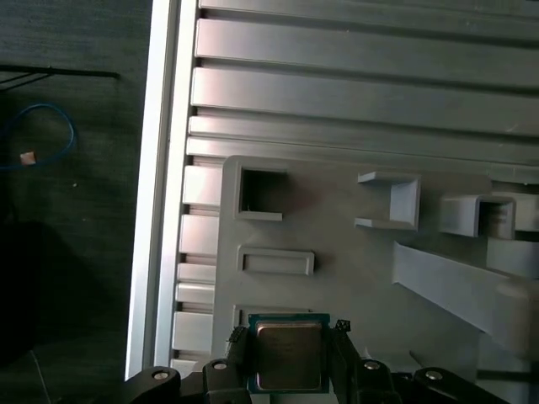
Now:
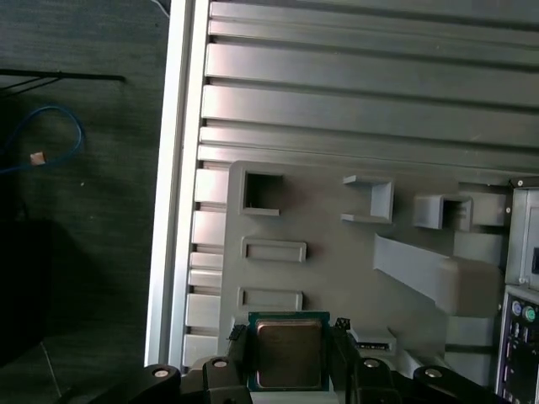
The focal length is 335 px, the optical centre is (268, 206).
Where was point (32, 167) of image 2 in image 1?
[22, 167]
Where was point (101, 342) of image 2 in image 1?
[94, 350]
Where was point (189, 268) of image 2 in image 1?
[177, 281]
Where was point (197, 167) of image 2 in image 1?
[186, 164]
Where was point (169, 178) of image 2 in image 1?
[153, 176]
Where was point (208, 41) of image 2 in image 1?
[198, 16]
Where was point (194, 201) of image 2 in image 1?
[183, 203]
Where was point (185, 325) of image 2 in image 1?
[172, 347]
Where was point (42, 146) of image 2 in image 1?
[33, 145]
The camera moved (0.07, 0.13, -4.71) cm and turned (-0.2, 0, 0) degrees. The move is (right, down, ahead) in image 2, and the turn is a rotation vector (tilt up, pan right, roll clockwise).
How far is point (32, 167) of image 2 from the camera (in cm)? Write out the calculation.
Same point in image 1: (22, 167)
Lens distortion: small
With the camera's turn undone = (22, 167) rotated by (0.2, 0, 0) degrees = (22, 166)
Shift in x = 22 - 32 = -10 px
Pixels from centre = 22 - 268 = -246 px
Depth = (focal length · move right - pixels from centre · move ahead) / shift = (335 · 0.07 - (-246) · (-4.71)) / (-10) = (23.45 - 1158.66) / (-10) = -1135.21 / (-10) = 113.5 cm
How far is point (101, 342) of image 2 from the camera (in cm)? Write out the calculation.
Same point in image 1: (94, 350)
Lens distortion: small
With the camera's turn undone = (94, 350) rotated by (0.2, 0, 0) degrees = (94, 349)
Shift in x = 94 - 101 = -7 px, too small to triangulate
Estimated depth ≈ 115.7 cm
